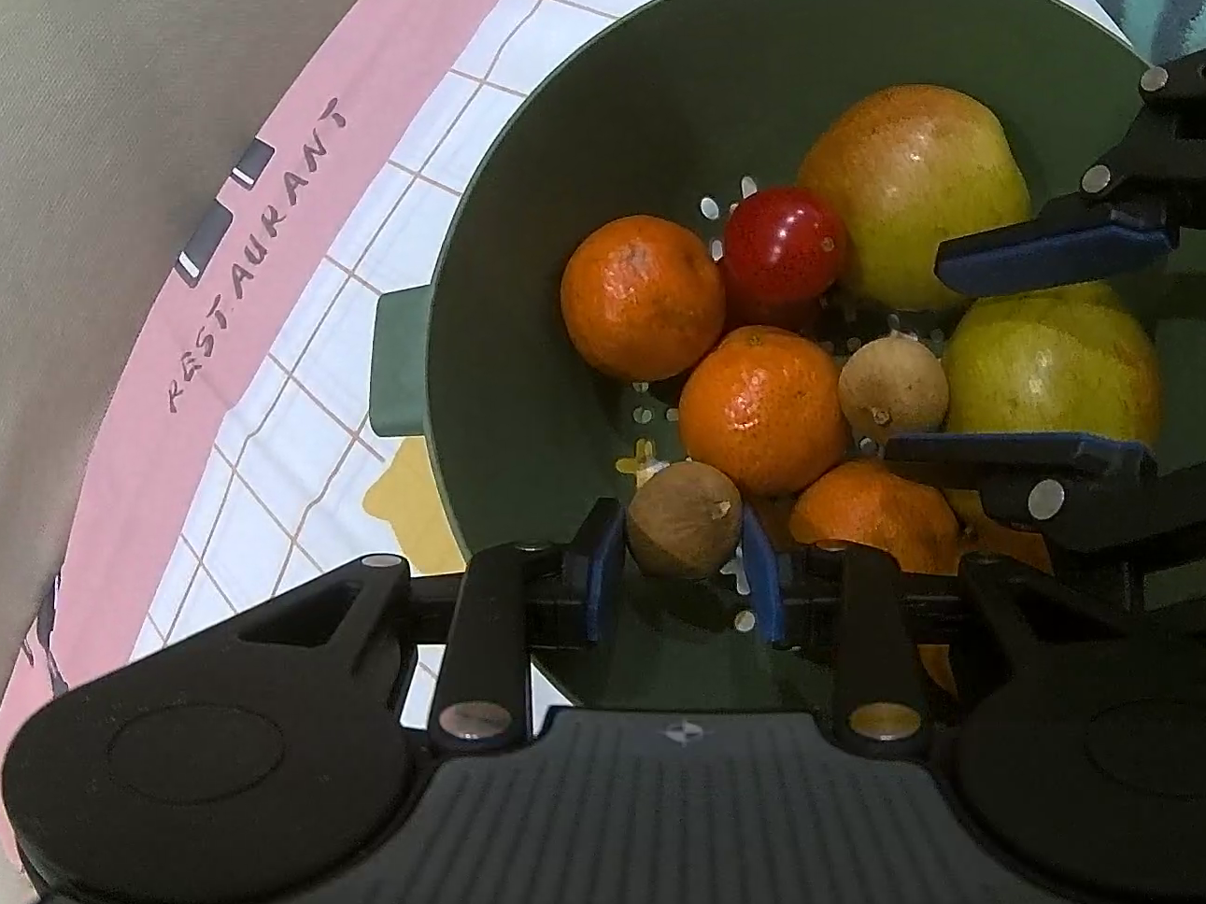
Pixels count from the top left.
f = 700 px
- measured depth of the green colander bowl at (587, 103): 0.164 metres
- farther from lens, the red fruit at (785, 245) or the checked cloth at (325, 327): the checked cloth
- the red fruit at (785, 245) physical width: 0.031 metres
- the small brown fruit at (685, 518) depth estimate: 0.147 metres
